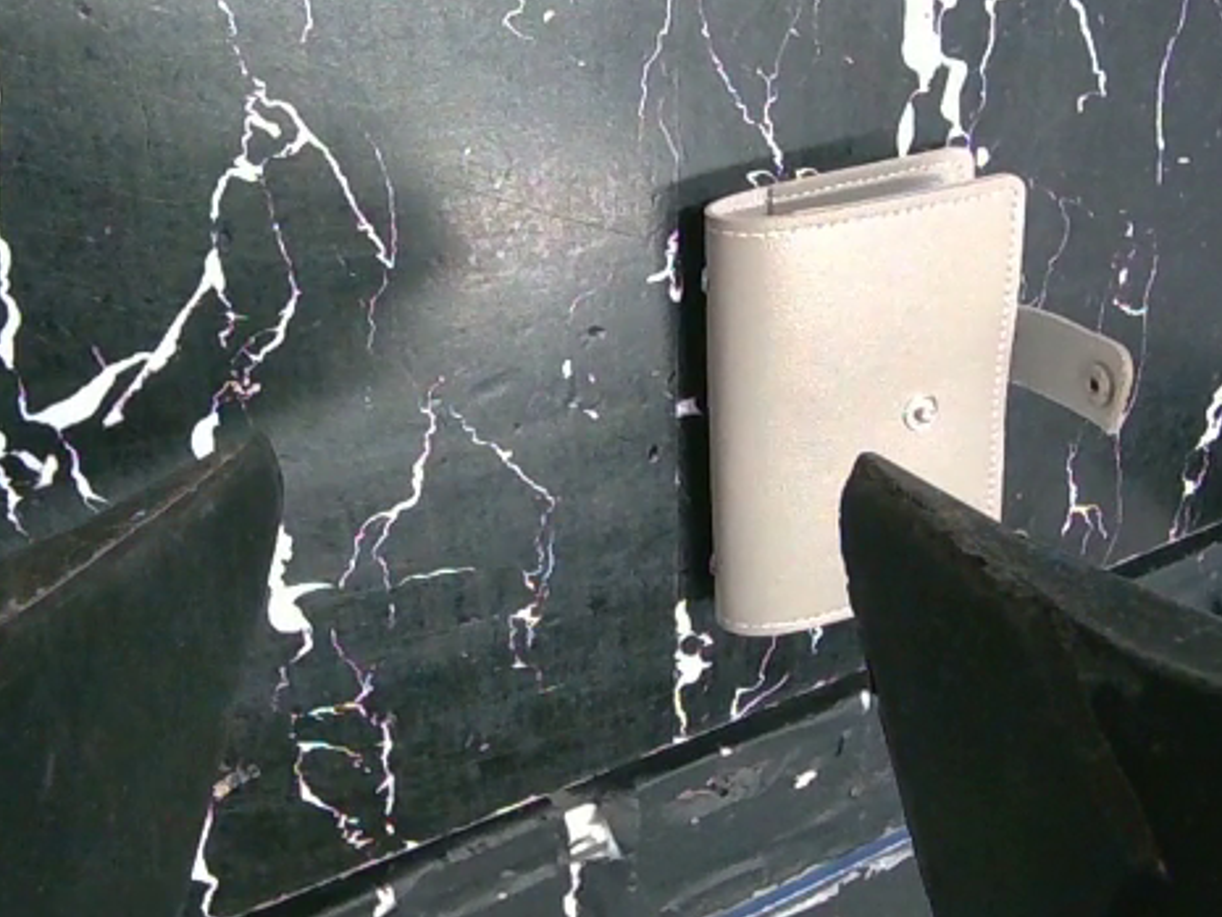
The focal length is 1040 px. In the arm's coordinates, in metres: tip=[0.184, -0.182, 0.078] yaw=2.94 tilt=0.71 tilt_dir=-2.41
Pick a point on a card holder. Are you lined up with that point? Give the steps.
Card holder: pixel (868, 327)
Where the gripper would land if lowered vertically: (412, 343)
Offset right in the picture ≈ 0.093 m
Offset up in the picture ≈ -0.002 m
Picture right, in the arm's axes = (cos(yaw), sin(yaw)) = (cos(2.94), sin(2.94)) = (-0.980, 0.200)
Picture up, in the arm's axes = (-sin(yaw), cos(yaw)) = (-0.200, -0.980)
Move = offset right * picture right + offset up * picture up = 0.093 * (-0.980, 0.200) + (-0.002) * (-0.200, -0.980) = (-0.091, 0.021) m
New position = tip + move = (0.184, -0.182) + (-0.091, 0.021) = (0.093, -0.161) m
Distance to move = sqrt((-0.091)^2 + 0.021^2) = 0.093 m
Lined up (within 0.02 m)? 0.093 >= 0.02, so no
